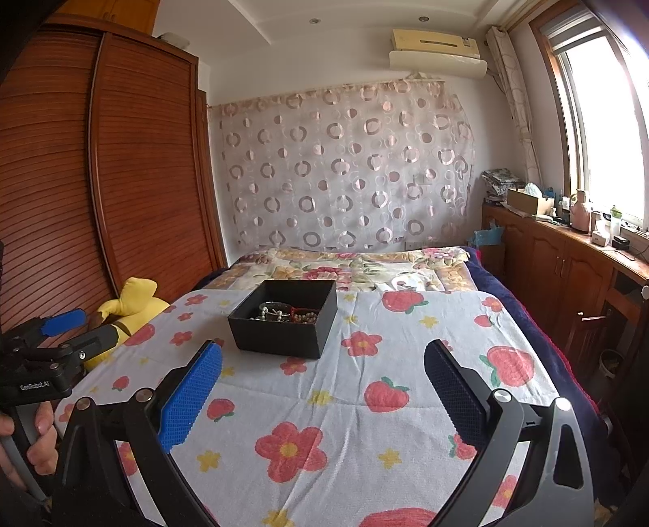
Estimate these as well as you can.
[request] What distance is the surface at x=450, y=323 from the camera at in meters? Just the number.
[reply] 0.34
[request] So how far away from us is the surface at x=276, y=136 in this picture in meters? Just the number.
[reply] 1.94
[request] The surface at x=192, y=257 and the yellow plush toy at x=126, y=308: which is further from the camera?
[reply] surface at x=192, y=257
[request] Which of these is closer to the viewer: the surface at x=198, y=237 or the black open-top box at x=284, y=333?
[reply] black open-top box at x=284, y=333
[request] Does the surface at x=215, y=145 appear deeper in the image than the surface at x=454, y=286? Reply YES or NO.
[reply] YES.
